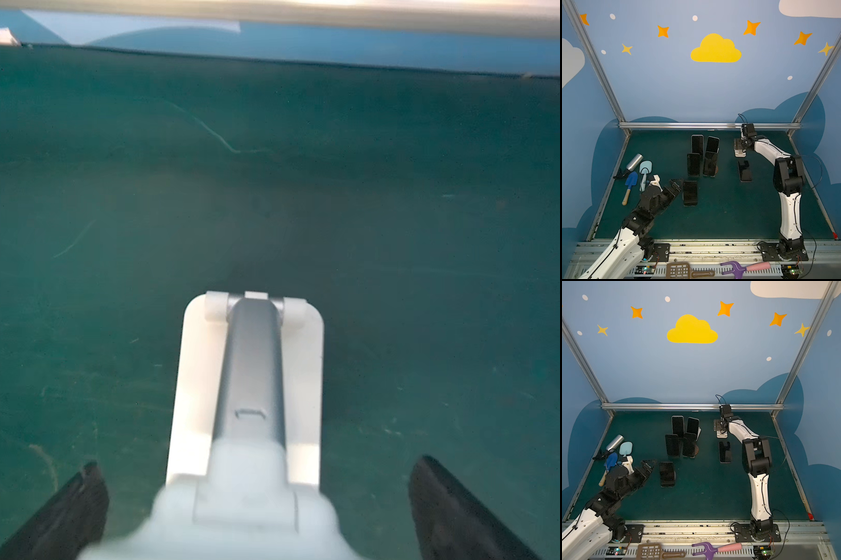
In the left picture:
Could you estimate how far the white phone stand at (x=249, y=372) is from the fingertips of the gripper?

Roughly 3.0 cm.

